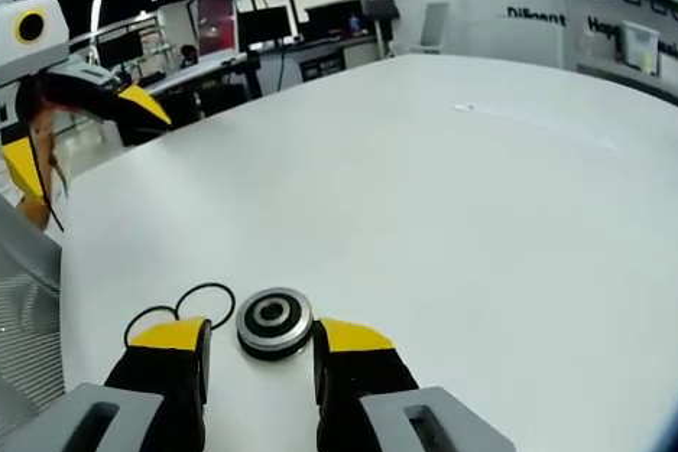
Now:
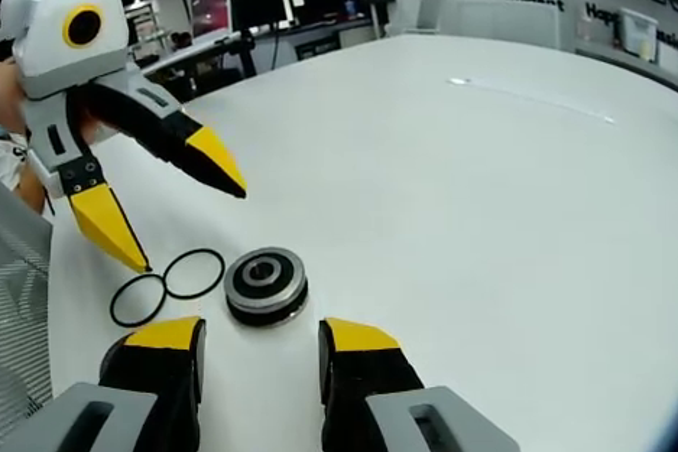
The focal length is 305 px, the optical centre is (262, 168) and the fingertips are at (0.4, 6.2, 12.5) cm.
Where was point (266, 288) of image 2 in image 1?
[276, 328]
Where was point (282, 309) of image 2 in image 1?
[290, 347]
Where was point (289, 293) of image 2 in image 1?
[297, 333]
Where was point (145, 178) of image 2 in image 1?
[154, 203]
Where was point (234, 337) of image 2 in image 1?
[245, 371]
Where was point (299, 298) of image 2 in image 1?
[306, 336]
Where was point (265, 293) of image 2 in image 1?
[274, 333]
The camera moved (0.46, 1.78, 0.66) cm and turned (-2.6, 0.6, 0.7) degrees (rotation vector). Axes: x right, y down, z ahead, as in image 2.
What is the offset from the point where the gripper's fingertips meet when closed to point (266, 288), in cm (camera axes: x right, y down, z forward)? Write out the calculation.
In image 1: (276, 328)
Lens distortion: too large to triangulate
Depth by eye ≈ 13.9 cm
Right of the camera ≈ 0.2 cm
Down from the camera ≈ 5.8 cm
From the fingertips = (right, down, depth) - fingertips = (0.2, 5.8, 13.9) - (0.4, 6.2, 12.5) = (-0.2, -0.4, 1.4) cm
Between the fingers? maybe
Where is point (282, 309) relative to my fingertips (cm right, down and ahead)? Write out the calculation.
In image 1: (290, 347)
Lens distortion: too large to triangulate
Depth by eye ≈ 13.6 cm
Right of the camera ≈ 1.0 cm
Down from the camera ≈ 6.8 cm
From the fingertips = (right, down, depth) - fingertips = (1.0, 6.8, 13.6) - (0.4, 6.2, 12.5) = (0.6, 0.6, 1.1) cm
Between the fingers? maybe
